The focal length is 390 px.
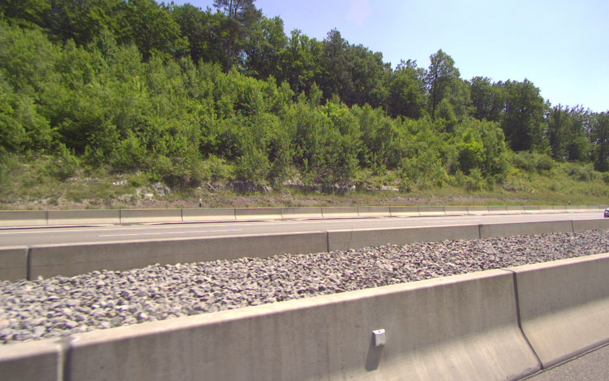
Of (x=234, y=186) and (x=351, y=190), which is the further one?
(x=351, y=190)

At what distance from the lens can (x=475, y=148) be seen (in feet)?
183

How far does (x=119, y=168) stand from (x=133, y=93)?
8470mm

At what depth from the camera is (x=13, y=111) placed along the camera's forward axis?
27.0 m

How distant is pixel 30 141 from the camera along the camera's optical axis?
27.7 m

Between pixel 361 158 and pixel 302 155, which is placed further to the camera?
pixel 361 158

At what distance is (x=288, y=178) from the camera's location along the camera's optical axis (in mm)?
36331

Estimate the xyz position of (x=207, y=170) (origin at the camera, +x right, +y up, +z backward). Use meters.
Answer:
(-8.16, 1.64, -32.29)

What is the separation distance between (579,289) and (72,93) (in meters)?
34.1

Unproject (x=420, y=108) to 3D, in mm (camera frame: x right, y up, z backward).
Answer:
(20055, 13643, -68175)

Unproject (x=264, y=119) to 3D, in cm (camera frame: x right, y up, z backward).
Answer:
(-424, 717, -4069)

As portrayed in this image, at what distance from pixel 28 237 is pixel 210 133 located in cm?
2386

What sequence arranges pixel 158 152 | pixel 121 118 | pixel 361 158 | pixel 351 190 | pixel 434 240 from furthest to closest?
pixel 361 158 → pixel 351 190 → pixel 158 152 → pixel 121 118 → pixel 434 240

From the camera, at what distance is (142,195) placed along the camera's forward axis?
89.4 ft

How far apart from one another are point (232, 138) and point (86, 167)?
12.5 meters

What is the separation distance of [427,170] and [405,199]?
429 inches

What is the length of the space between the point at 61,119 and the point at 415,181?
117ft

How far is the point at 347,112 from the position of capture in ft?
144

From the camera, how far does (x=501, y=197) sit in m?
51.2

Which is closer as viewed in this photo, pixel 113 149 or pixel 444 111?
pixel 113 149

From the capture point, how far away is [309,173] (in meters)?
36.9

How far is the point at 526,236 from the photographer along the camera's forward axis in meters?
7.54

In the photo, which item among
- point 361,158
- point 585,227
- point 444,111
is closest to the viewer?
point 585,227
